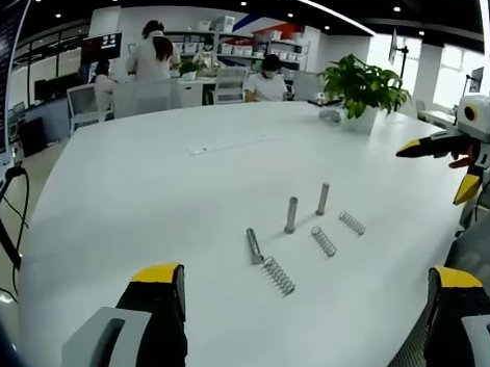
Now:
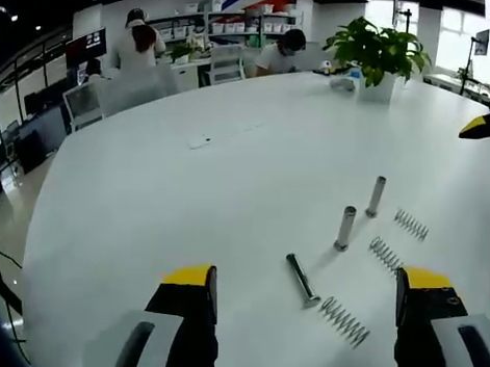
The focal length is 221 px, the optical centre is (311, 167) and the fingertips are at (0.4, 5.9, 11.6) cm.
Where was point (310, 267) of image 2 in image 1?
[261, 239]
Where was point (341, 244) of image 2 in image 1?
[289, 229]
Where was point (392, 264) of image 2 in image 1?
[327, 248]
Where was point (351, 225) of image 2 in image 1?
[294, 212]
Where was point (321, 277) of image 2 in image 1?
[269, 246]
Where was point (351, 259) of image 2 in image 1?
[295, 240]
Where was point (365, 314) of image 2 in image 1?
[298, 278]
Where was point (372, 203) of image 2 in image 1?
[320, 205]
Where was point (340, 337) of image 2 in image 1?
[274, 287]
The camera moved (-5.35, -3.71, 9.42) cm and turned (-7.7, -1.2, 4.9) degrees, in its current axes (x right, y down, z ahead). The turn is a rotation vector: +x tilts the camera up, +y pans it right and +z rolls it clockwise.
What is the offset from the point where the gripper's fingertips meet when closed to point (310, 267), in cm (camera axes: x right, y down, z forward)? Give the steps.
Match in image 1: (261, 239)
Lens distortion: small
Corrected for the turn = (261, 239) rotated by (7.7, 1.2, -4.9) degrees = (272, 211)
Disparity in y = 211 − 267 = -56 px
Pixels from centre = 211 − 167 = 44 px
Depth = (focal length × move down − pixels from centre × move ahead) / disparity = (221 × (-3.71) − 44 × 9.42) / (-56) = (-819.91 − 414.48) / (-56) = -1234.39 / (-56) = 22.0 cm
Right of the camera ≈ -0.1 cm
Down from the camera ≈ 10.7 cm
From the fingertips = (right, down, depth) − fingertips = (-0.1, 10.7, 22.0) − (0.4, 5.9, 11.6) = (-0.5, 4.8, 10.4) cm
If I closed now, would that point be between the fingertips? no
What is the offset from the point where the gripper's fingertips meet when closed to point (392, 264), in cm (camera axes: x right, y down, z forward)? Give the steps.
Match in image 1: (327, 248)
Lens distortion: too large to triangulate
Depth ≈ 21.9 cm
Right of the camera ≈ 9.2 cm
Down from the camera ≈ 10.9 cm
From the fingertips = (right, down, depth) − fingertips = (9.2, 10.9, 21.9) − (0.4, 5.9, 11.6) = (8.8, 5.0, 10.3) cm
If I closed now, would that point be between the fingertips? no
